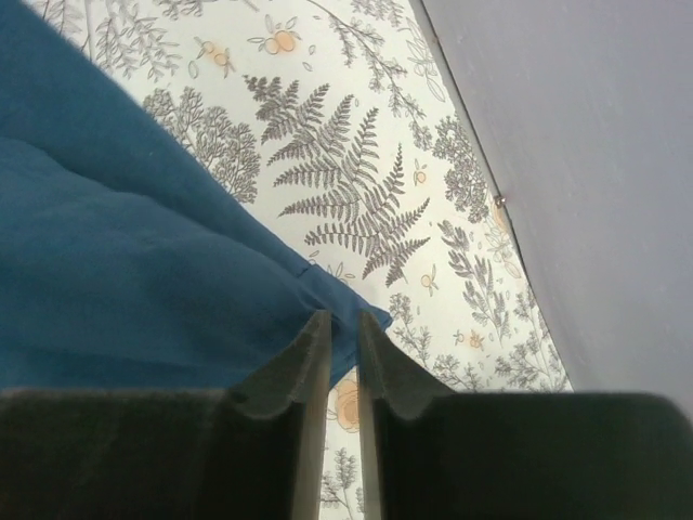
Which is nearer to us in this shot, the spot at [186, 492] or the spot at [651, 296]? spot at [186, 492]
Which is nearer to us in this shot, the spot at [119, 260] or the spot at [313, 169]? spot at [119, 260]
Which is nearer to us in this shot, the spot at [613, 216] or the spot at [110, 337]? spot at [110, 337]
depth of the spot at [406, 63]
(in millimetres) 301
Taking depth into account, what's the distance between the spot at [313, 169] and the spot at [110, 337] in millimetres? 149
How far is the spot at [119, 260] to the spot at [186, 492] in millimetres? 149
